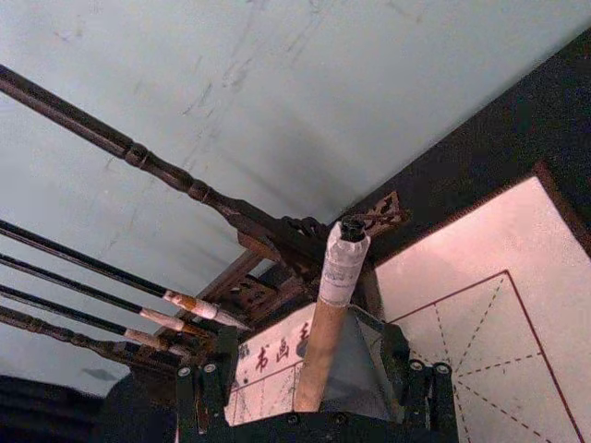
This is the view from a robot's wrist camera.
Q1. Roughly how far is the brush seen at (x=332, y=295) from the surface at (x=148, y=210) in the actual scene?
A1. 12.7 inches

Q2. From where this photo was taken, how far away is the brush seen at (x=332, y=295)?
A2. 5.6 inches

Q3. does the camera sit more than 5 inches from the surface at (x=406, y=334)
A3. Yes

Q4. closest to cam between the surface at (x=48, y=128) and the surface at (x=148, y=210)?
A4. The surface at (x=48, y=128)

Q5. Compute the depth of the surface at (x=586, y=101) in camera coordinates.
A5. 8.8 inches

